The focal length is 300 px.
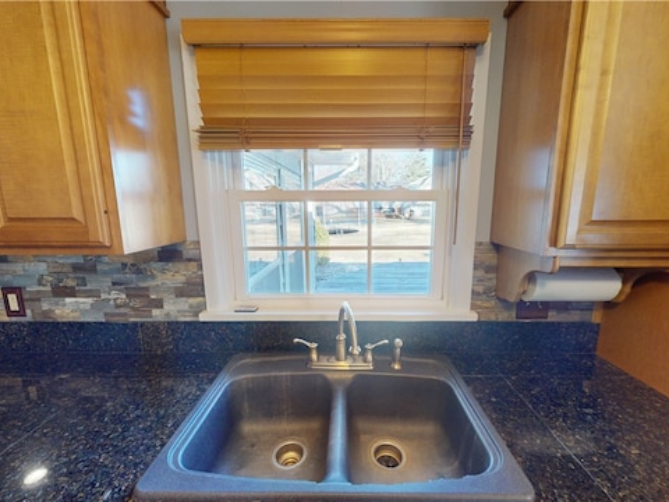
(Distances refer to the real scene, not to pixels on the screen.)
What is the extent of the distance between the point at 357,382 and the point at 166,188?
92cm

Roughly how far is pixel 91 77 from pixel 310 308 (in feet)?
3.09

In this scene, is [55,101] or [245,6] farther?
[245,6]

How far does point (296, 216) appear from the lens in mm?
1202

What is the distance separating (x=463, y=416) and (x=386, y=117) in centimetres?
95

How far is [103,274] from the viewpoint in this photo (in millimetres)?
1156

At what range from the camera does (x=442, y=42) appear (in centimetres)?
93

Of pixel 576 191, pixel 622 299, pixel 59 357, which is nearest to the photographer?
pixel 576 191

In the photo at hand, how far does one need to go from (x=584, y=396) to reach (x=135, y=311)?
1.56 meters

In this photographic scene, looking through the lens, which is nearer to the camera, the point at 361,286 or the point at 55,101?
the point at 55,101

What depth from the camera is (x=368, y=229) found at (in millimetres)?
1190

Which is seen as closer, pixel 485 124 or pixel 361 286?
pixel 485 124

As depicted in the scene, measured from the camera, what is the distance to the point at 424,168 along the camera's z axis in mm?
1135

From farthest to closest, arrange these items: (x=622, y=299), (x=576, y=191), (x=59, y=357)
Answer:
(x=59, y=357) → (x=622, y=299) → (x=576, y=191)

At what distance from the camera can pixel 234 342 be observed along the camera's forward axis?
1.16 m

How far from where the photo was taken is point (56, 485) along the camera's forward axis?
2.17ft

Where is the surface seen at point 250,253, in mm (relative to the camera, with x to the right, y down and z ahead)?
(-335, 9, 1236)

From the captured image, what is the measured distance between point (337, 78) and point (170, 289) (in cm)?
96

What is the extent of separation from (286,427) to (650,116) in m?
1.36

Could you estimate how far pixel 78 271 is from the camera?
1.16 m

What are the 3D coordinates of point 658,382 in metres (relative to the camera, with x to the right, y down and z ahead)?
(1.01, 0.41, 0.90)

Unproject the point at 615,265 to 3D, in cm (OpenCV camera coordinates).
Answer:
(78, 4, 80)

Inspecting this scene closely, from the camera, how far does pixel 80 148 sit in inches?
31.5
